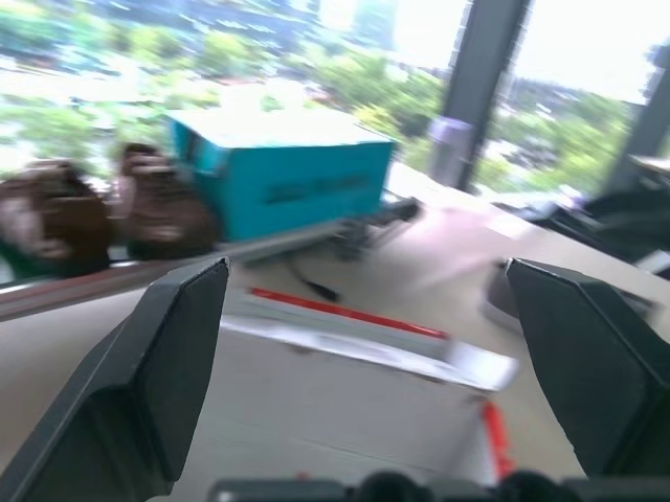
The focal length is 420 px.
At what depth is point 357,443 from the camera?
23.8 centimetres

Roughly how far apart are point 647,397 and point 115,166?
0.344 meters

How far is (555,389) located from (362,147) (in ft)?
1.107

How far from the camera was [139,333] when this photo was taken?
0.066m

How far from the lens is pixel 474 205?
0.676 meters

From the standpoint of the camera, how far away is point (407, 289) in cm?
42.7

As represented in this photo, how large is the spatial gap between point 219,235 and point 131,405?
0.262m

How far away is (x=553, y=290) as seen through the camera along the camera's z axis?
8.6 cm

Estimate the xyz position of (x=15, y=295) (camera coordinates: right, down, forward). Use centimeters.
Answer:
(-18.3, 2.5, 23.4)

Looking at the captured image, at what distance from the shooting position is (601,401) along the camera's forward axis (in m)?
0.069

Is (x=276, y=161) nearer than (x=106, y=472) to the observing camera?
No

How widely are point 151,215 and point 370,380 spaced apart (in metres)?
0.182

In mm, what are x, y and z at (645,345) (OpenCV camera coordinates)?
(48, 15, 63)

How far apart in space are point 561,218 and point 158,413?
96.4cm

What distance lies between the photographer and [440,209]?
0.634 metres

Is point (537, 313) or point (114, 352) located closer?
point (114, 352)

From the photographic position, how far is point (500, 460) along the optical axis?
0.197m

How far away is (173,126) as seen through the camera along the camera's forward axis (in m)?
0.342

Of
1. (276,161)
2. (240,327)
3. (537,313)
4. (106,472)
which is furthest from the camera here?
(276,161)

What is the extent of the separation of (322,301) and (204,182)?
0.144m

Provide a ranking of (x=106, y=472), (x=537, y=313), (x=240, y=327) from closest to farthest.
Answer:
(x=106, y=472), (x=537, y=313), (x=240, y=327)

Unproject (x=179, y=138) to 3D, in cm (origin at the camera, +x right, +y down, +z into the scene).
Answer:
(-12.7, -9.4, 33.8)

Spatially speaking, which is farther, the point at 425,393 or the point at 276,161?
the point at 276,161
